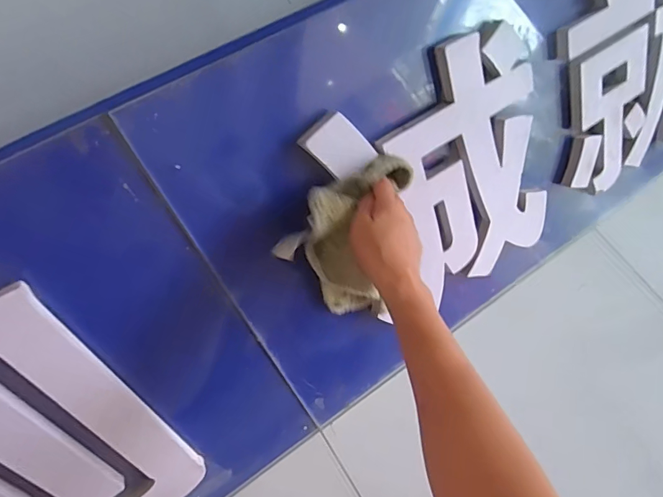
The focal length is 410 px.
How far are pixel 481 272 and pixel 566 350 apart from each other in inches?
10.86

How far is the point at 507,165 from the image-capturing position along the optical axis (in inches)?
22.15

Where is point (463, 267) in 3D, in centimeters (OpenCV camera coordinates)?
(19.2, 2.8, 60.1)

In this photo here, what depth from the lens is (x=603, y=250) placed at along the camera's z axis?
711mm

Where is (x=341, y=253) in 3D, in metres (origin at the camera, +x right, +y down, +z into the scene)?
(0.011, 0.006, 0.454)

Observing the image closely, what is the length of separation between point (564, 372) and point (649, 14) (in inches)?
22.64

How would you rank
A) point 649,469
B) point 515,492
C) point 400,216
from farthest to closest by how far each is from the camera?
point 649,469 → point 400,216 → point 515,492

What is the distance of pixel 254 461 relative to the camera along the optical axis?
579mm

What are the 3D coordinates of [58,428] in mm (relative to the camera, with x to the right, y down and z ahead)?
(-279, 184, 430)

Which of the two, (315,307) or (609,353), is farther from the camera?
(609,353)

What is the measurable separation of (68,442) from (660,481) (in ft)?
2.613

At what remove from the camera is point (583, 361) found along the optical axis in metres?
0.715

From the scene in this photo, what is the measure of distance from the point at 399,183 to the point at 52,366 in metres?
0.391

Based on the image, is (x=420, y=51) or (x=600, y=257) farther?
(x=600, y=257)

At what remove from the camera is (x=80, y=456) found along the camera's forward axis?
1.464 feet

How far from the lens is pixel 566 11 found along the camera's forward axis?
21.35 inches

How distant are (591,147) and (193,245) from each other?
596 mm

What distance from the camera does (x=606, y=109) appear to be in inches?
24.08

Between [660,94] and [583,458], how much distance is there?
1.981ft

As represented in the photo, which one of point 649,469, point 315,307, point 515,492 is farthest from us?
point 649,469

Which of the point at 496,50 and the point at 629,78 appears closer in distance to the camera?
the point at 496,50

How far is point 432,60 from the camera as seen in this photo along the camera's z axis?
0.473m

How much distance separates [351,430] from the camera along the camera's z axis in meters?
0.624
